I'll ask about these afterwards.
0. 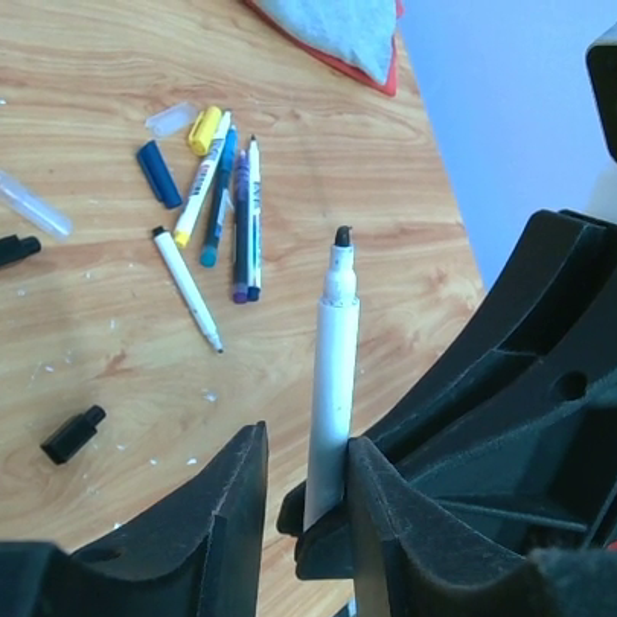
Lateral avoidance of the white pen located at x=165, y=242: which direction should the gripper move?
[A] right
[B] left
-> A
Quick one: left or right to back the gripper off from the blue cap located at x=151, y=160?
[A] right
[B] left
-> A
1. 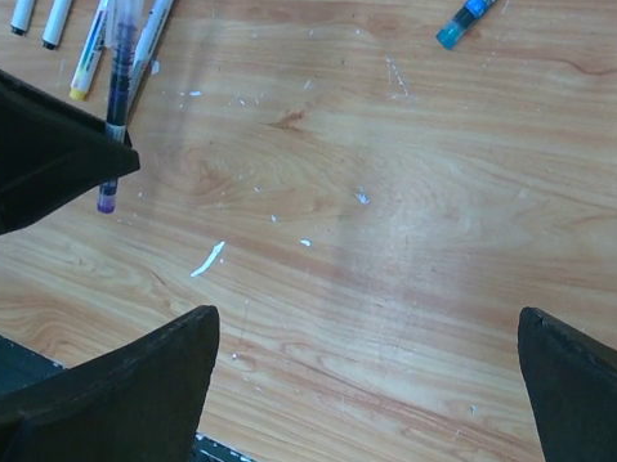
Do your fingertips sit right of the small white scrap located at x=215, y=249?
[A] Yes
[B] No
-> A
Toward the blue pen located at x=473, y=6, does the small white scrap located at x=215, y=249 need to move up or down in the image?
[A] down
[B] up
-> B
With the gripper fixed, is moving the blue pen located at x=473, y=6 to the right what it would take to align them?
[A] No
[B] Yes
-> A
